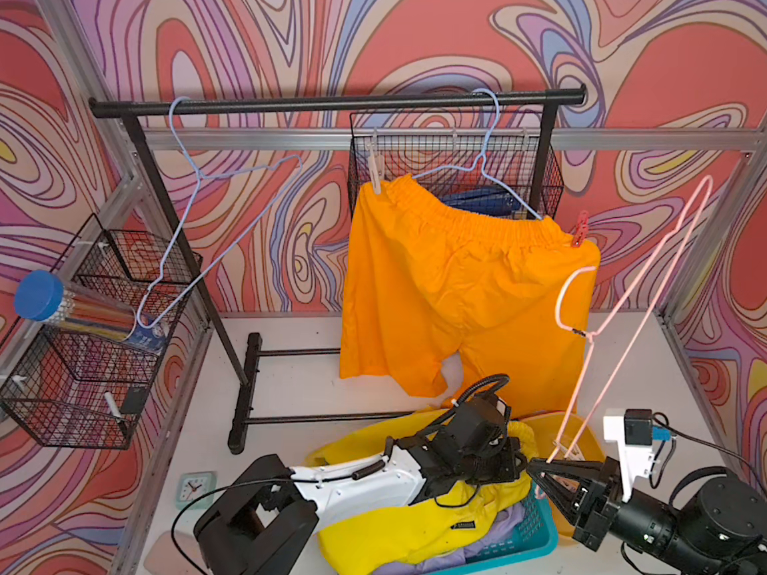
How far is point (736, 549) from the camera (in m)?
0.438
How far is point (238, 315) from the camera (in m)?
1.260
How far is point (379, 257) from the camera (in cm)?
85.4
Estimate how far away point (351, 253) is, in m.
0.883
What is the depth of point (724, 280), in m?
1.061
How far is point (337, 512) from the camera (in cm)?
51.3
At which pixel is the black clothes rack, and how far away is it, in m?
(250, 417), 1.043 m
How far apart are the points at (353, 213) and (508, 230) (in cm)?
27.2
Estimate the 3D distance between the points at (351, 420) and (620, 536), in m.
0.610
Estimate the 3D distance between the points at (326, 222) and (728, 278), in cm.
87.2
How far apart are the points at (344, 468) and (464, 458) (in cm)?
18.4
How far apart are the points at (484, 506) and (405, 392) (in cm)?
37.0
